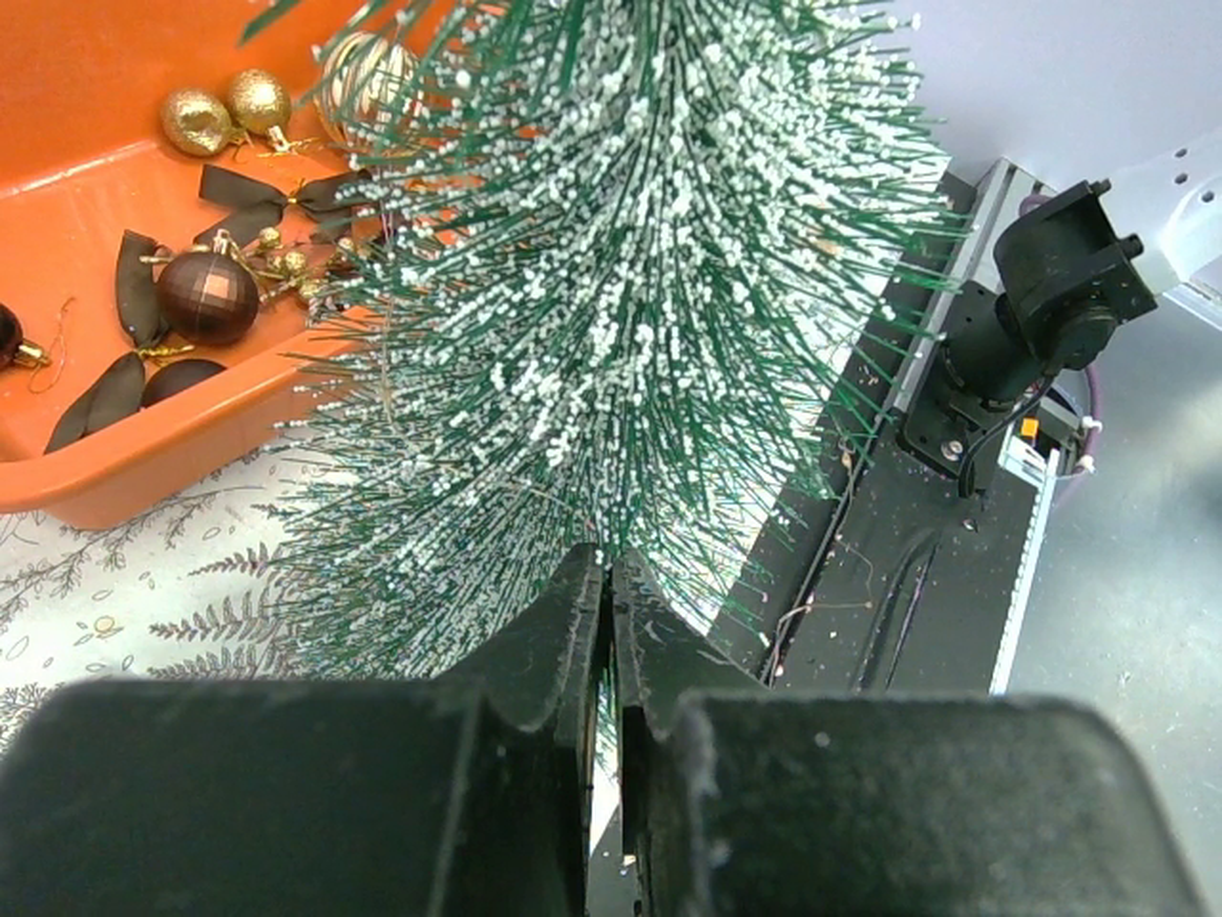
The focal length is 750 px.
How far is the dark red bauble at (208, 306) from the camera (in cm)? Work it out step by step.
Real size ≈ 4.7 cm
Edge pixels: (208, 253), (208, 344)
Size in the image = 344 - 253 = 91 px
Distance = focal length · real size / size in the image = 750 · 4.7 / 91 = 38.7 cm
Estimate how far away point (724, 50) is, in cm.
10.5
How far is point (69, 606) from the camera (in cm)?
33.1
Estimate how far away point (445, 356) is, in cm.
12.9
